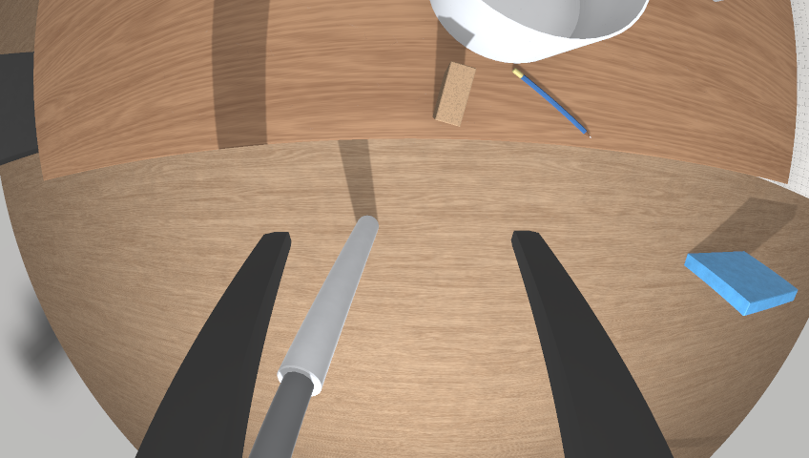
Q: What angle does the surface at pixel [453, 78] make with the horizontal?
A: 0°.
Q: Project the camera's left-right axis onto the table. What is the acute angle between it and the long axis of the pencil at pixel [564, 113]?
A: 34°.
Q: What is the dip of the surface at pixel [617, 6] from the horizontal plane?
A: 90°.
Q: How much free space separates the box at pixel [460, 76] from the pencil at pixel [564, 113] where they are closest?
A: 0.061 m.
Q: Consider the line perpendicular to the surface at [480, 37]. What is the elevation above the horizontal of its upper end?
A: 0°.
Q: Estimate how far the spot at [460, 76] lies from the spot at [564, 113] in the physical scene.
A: 0.175 m.
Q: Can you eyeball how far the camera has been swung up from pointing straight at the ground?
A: 22°.
